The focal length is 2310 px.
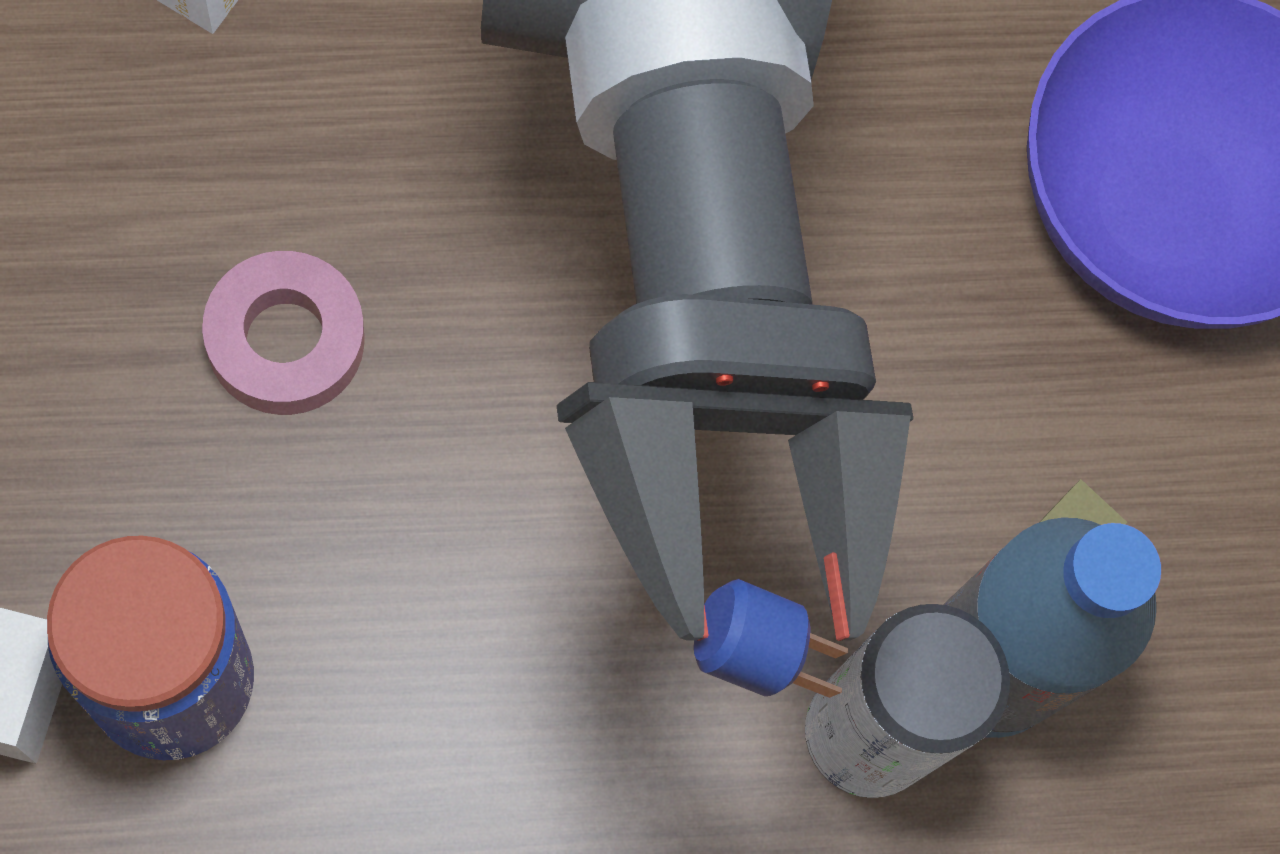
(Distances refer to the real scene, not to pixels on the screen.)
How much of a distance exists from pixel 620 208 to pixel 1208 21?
0.264 metres

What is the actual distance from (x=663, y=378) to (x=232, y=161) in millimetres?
376

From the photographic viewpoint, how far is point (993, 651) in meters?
0.811

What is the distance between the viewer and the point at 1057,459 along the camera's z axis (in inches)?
38.36

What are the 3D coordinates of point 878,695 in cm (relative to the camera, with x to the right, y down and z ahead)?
(8.3, 9.3, 80.3)

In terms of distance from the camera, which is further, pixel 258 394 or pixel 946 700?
pixel 258 394

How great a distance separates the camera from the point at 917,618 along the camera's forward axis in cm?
81.1

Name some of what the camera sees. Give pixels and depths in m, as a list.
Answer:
- bottle (1064, 611): 0.793 m
- plug (760, 641): 0.654 m

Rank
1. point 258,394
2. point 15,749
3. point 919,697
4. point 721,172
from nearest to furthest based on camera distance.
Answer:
point 721,172, point 919,697, point 15,749, point 258,394

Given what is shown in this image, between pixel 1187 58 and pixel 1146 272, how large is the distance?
9.6cm

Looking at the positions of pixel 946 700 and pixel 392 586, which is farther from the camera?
pixel 392 586

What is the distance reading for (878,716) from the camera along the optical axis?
803 mm

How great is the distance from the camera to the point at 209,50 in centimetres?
99.2

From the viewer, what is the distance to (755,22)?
2.291ft

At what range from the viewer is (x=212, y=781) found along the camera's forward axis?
2.973ft

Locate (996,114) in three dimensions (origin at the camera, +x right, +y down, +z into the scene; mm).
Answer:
(157, -138, 1016)

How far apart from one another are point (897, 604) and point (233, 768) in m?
0.276

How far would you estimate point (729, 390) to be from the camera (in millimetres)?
682
